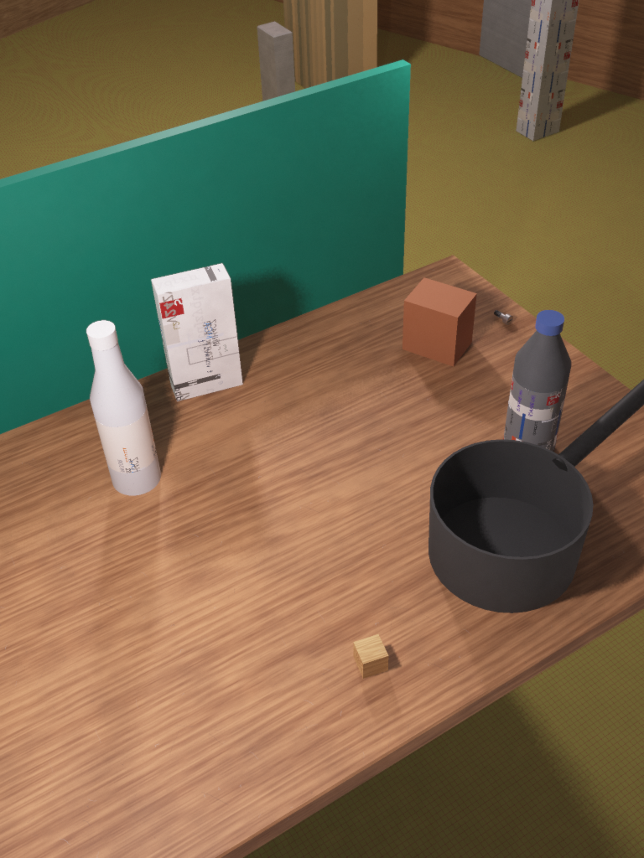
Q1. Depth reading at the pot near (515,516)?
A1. Close to 110.3 cm.

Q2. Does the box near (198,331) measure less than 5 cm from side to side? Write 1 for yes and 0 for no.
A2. 0

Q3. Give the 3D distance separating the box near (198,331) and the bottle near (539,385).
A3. Around 43.0 cm, point to point.

